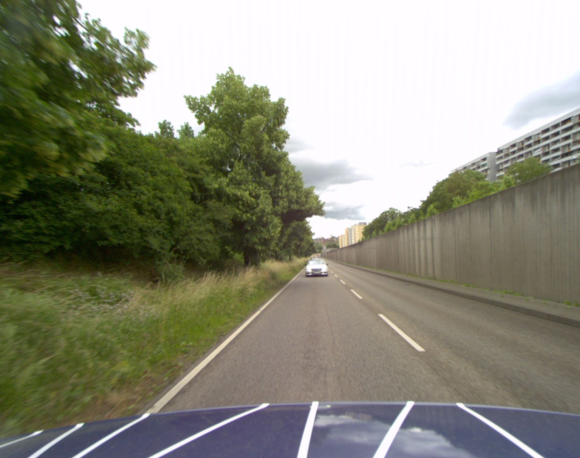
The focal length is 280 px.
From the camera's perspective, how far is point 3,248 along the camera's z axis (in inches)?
258

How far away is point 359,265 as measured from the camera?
3869cm

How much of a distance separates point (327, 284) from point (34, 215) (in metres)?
13.2

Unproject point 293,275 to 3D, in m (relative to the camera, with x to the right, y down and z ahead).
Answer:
(0.45, 4.28, 25.09)

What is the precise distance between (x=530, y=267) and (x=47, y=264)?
12704 millimetres

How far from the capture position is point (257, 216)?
1405 cm

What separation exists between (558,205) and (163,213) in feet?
35.4

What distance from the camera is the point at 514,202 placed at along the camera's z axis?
800cm

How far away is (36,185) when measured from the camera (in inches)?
130

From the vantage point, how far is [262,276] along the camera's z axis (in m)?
13.4

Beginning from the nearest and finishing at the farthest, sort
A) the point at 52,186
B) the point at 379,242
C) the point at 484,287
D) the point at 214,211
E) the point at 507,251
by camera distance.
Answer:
the point at 52,186
the point at 507,251
the point at 484,287
the point at 214,211
the point at 379,242

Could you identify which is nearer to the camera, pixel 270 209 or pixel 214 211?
pixel 214 211

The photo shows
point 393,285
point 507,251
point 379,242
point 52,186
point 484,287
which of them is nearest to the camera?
point 52,186

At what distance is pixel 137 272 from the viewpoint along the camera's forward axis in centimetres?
916

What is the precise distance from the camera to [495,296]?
8.36 metres

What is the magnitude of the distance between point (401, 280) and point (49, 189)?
632 inches

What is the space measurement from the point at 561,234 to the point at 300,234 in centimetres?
2484

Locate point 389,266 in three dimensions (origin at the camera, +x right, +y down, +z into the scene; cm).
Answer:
(850, 320, 2282)

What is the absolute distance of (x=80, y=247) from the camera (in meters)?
7.73

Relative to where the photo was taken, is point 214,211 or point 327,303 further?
point 214,211

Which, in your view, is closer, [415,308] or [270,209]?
[415,308]

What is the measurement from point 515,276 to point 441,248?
5105mm

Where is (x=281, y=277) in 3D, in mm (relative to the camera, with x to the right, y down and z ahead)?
(-519, 3762, 21298)
